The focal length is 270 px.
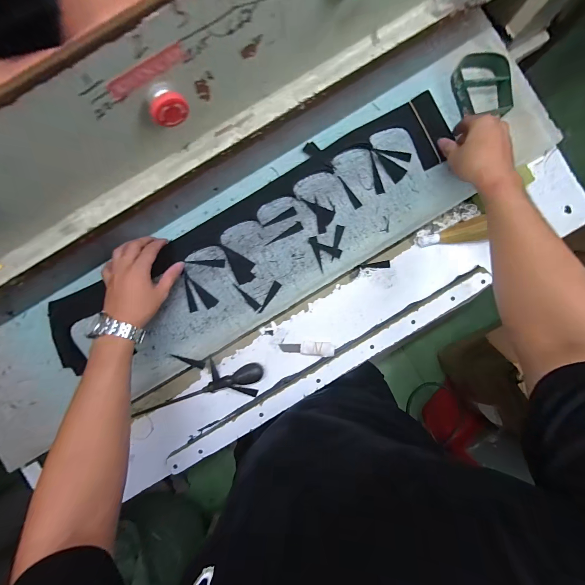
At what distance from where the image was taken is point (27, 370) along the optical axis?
49.7 cm

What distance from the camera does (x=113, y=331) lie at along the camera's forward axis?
0.373 m

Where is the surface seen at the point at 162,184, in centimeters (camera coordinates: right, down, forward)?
(-18.6, -15.5, 38.2)

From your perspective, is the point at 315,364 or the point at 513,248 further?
the point at 315,364

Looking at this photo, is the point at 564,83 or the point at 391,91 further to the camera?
the point at 564,83

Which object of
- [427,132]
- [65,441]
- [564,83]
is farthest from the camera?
[564,83]

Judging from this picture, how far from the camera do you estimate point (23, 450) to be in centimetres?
51.0

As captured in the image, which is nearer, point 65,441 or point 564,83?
point 65,441

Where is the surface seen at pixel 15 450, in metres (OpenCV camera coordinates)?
(-0.526, 0.301, 0.507)

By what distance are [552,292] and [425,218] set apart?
9.06 inches

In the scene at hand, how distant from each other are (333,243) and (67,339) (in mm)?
520

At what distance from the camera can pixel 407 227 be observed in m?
0.488

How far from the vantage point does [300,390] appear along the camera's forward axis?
50.1 cm

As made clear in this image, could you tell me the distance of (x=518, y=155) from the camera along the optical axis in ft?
1.654

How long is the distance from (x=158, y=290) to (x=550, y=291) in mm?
528

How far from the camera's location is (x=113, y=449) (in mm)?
341

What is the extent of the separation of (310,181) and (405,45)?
0.232m

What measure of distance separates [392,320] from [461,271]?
17.0cm

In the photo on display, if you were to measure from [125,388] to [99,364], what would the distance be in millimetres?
50

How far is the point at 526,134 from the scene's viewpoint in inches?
19.13

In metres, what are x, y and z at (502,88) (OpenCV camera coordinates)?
(0.370, -0.359, 0.470)

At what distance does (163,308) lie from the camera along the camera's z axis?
0.492 m

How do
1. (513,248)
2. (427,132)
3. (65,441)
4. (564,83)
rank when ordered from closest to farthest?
1. (65,441)
2. (513,248)
3. (427,132)
4. (564,83)
